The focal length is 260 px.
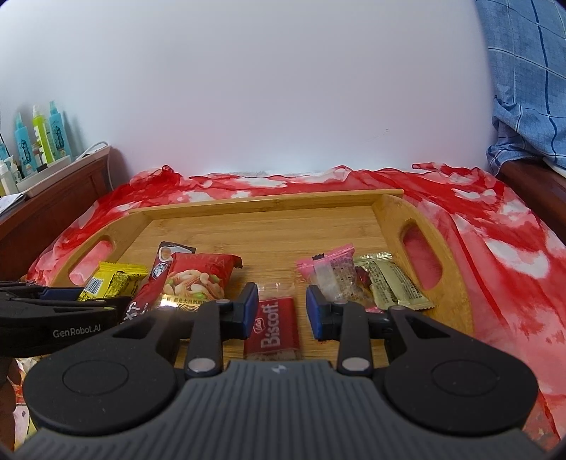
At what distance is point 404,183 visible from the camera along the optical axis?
39.3 centimetres

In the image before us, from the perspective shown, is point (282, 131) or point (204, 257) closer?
point (204, 257)

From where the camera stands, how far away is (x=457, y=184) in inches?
15.43

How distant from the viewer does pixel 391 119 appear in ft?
1.580

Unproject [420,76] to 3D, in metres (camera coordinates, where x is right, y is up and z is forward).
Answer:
(0.286, 0.302, 0.419)

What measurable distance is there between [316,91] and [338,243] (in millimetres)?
370

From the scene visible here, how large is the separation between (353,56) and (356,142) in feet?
0.606

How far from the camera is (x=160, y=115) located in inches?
21.99

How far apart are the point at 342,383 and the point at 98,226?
1.685ft

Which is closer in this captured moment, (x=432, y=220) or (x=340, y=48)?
(x=432, y=220)

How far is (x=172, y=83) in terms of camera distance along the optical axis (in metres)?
0.515

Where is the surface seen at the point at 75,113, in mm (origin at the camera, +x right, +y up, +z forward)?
(-630, 346, 577)

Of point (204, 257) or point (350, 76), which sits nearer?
point (204, 257)

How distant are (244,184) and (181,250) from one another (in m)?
0.251

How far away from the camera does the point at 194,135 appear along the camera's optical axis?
575 millimetres

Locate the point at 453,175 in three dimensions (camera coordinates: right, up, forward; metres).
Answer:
(0.339, 0.097, 0.430)

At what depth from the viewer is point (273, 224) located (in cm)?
29.7

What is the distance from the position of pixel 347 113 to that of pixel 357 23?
198 millimetres

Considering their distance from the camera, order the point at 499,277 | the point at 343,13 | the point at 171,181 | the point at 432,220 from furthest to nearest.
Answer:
the point at 171,181 > the point at 343,13 > the point at 432,220 > the point at 499,277

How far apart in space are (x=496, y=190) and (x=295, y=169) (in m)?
0.425

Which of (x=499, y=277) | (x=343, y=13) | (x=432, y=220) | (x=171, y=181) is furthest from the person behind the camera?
(x=171, y=181)

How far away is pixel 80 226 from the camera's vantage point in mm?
460

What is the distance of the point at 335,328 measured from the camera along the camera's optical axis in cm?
9.3
